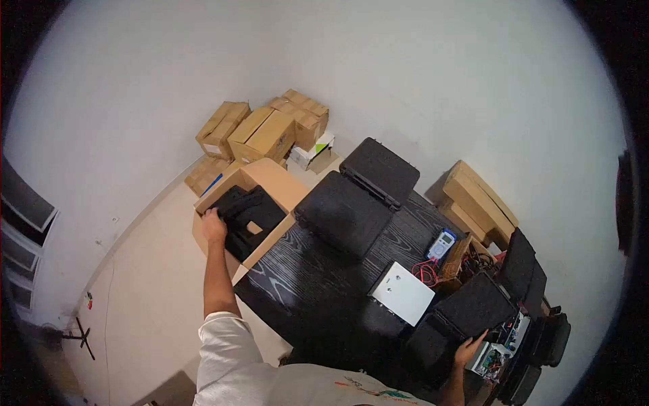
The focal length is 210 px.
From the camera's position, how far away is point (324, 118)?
1497mm

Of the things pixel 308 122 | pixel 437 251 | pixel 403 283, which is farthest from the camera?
pixel 308 122

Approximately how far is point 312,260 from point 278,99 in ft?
4.285

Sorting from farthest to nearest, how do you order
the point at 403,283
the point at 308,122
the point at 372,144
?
the point at 308,122
the point at 372,144
the point at 403,283

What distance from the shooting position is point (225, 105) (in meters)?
1.439

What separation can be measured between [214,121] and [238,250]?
1.101 metres

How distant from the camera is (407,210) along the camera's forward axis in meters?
0.770

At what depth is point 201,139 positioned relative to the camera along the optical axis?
126.5 cm

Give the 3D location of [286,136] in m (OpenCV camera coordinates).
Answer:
(-0.201, -0.450, 1.356)

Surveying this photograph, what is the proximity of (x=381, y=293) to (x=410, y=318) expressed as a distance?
0.475 ft

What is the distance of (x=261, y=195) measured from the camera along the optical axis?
33.17 inches

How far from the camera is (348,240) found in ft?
2.091

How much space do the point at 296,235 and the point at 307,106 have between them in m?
1.056

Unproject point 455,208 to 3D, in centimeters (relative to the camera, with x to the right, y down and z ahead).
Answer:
(76.0, 3.3, 94.1)

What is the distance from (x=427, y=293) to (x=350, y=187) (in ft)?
1.513

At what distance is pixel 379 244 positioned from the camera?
0.708 m

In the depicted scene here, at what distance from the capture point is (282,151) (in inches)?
55.25

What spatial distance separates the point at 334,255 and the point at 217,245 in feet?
1.192

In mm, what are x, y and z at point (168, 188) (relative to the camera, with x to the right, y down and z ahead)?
(-1219, -114, 1392)

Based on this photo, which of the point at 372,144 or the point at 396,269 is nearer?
the point at 396,269

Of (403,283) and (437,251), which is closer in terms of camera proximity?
(403,283)

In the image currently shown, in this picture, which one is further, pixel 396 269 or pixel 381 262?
pixel 381 262

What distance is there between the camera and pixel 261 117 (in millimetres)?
1334
